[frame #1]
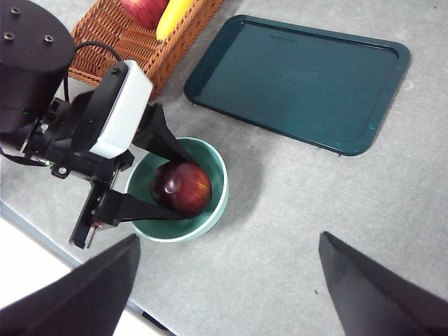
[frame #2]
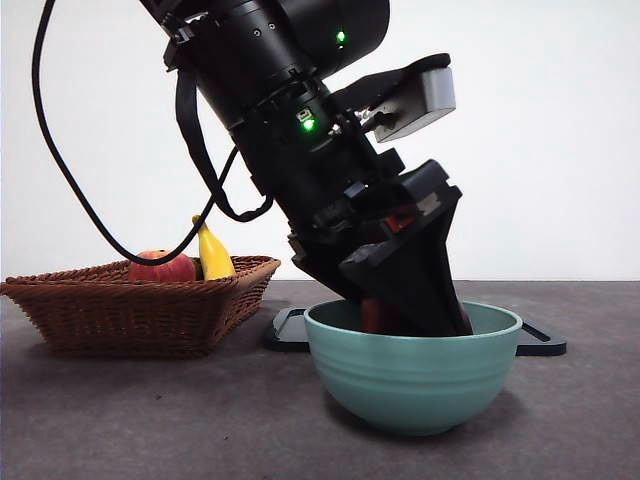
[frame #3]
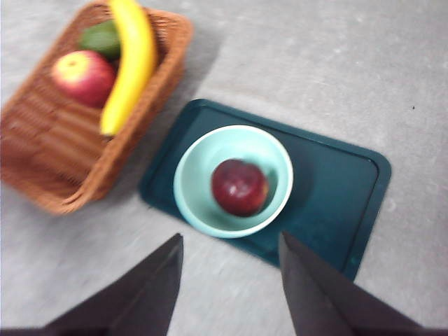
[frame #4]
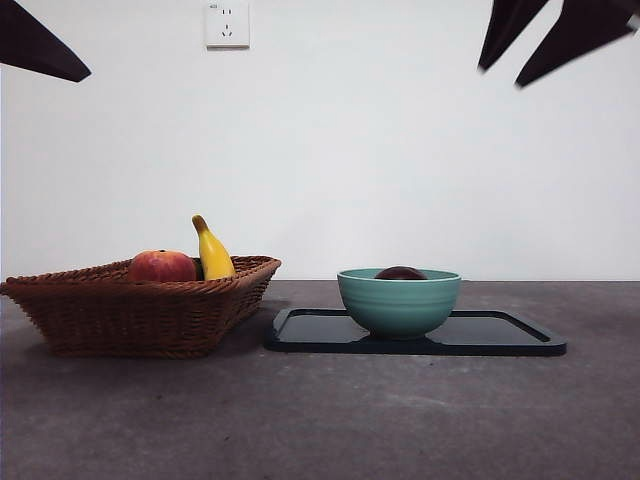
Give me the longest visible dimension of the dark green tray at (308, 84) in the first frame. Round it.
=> about 27 centimeters
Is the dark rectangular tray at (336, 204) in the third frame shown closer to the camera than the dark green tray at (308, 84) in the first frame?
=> yep
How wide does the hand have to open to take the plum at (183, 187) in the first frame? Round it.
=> about 6 centimeters
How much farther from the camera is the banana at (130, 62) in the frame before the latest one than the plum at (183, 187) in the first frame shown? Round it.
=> 9 centimeters
